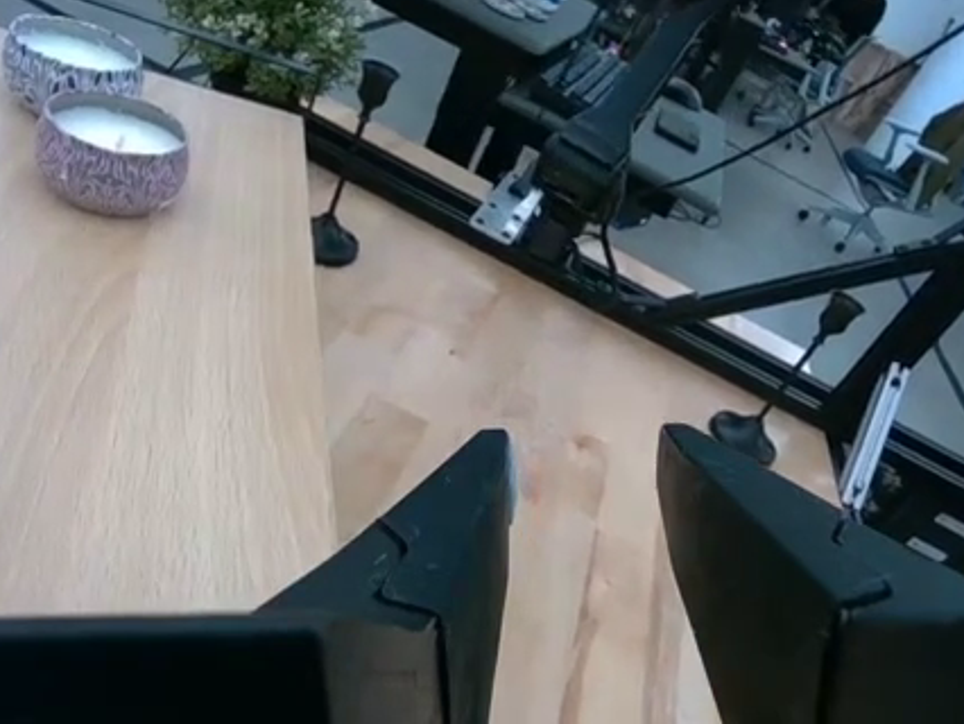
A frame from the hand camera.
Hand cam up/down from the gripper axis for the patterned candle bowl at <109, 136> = Up
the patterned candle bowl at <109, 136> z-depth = 32.5 cm
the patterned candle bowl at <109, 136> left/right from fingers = 19.0 cm left
